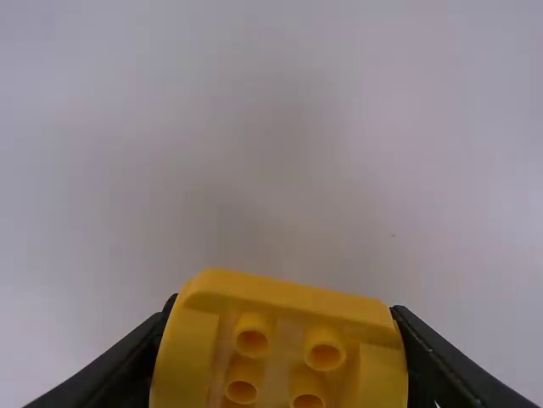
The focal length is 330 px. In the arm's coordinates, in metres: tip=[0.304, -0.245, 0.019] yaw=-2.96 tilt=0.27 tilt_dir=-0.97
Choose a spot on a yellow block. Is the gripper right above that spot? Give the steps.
Yellow block: pixel (284, 293)
Spot straight below the gripper: (280, 327)
Offset right in the image ~ 0.003 m
Offset up in the image ~ 0.017 m
Image right, in the arm's axes = (cos(yaw), sin(yaw)) = (cos(-2.96), sin(-2.96)) = (-0.984, -0.181)
Image up, in the arm's axes = (-sin(yaw), cos(yaw)) = (0.181, -0.984)
Move = offset right * image right + offset up * image up = 0.003 * (-0.984, -0.181) + 0.017 * (0.181, -0.984) = (0.000, -0.017) m
Goal = tip + move = (0.304, -0.245) + (0.000, -0.017) = (0.304, -0.262) m
Distance to move = sqrt(0.000**2 + (-0.017)**2) = 0.017 m
Lined up (within 0.02 m)? 0.017 < 0.02, so yes
